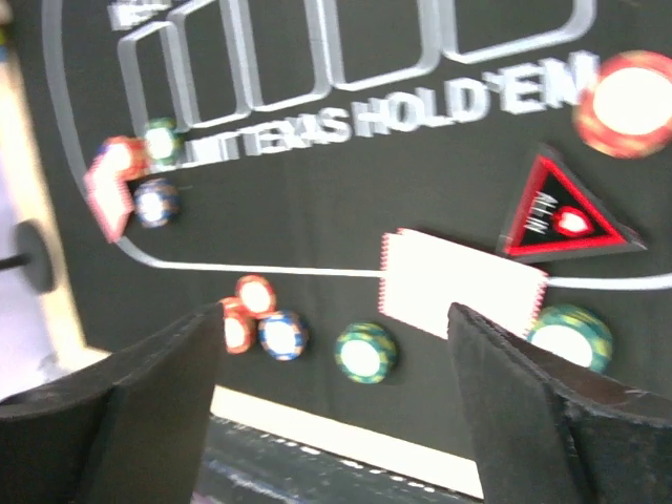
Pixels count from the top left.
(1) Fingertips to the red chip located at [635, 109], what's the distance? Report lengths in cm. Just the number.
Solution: 17.0
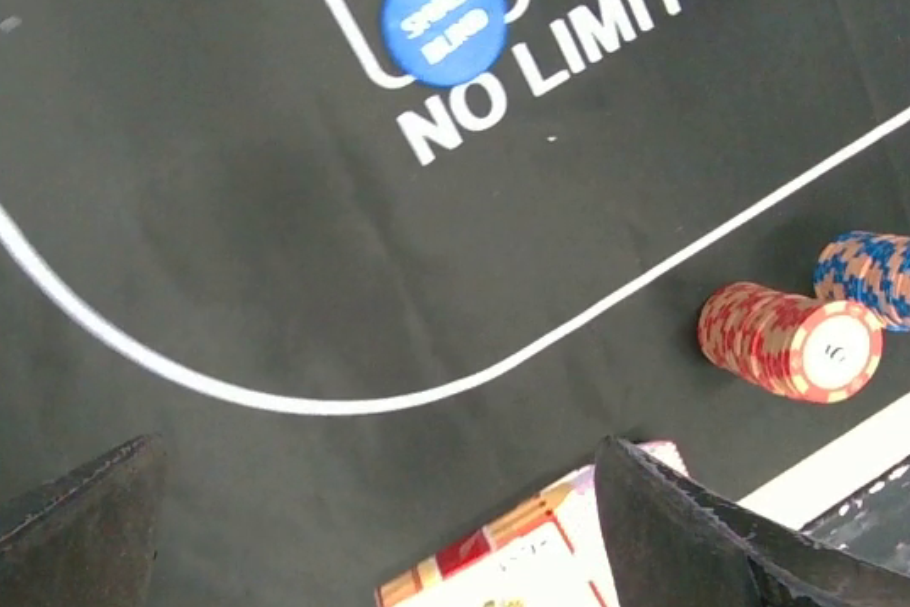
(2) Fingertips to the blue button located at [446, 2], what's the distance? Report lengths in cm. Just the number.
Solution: 20.1
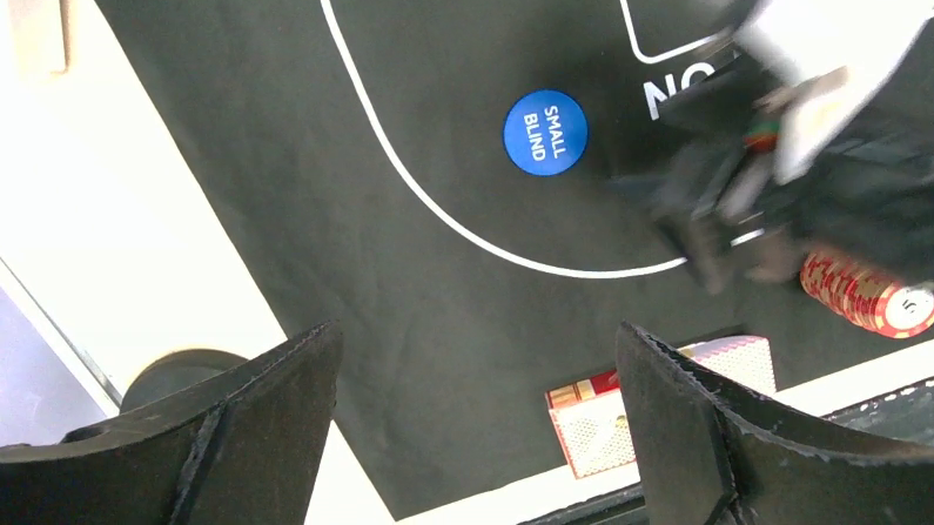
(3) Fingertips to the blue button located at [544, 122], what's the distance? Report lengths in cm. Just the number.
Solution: 17.4
